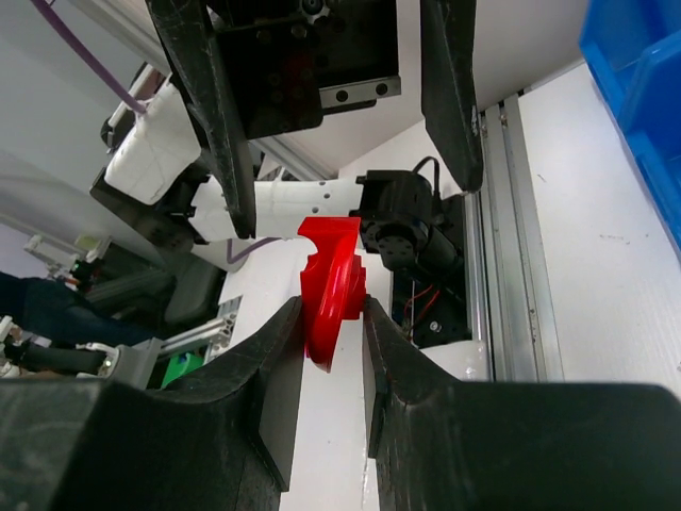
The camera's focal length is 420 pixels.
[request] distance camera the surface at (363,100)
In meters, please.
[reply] 0.203 meters
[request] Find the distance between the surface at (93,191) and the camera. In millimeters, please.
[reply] 419 millimeters
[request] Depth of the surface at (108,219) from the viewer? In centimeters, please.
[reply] 269.1 centimeters
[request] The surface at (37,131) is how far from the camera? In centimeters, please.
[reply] 235.6 centimeters
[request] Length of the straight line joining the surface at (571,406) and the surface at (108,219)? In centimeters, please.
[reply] 310.5 centimeters
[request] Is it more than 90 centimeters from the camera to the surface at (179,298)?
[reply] Yes
